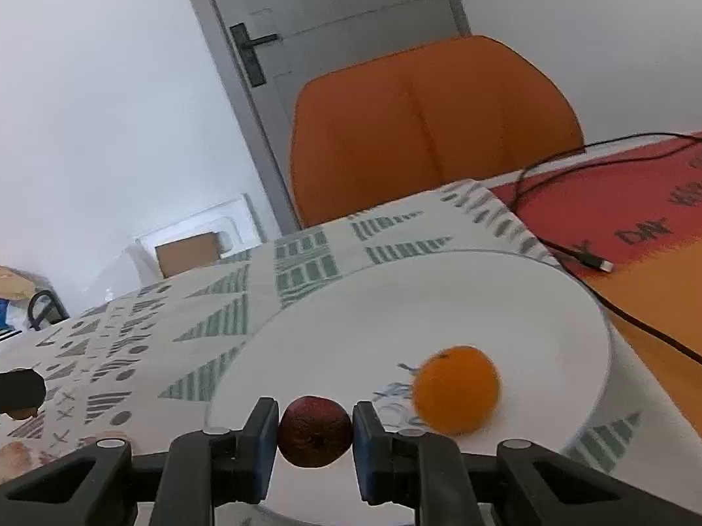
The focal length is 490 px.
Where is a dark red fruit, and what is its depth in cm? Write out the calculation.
Position in the image: (315, 433)
Edges: (315, 396), (315, 468)
Apparent size = 468 - 396 = 72 px
True size ≈ 1.9 cm
Depth = focal length · true size / apparent size = 490 · 1.9 / 72 = 12.9 cm
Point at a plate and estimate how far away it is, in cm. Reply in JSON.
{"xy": [370, 320], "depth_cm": 31.3}
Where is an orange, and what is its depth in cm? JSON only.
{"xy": [458, 389], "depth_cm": 21.1}
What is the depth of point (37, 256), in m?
1.804
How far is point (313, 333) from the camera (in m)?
0.309
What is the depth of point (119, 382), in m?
0.376
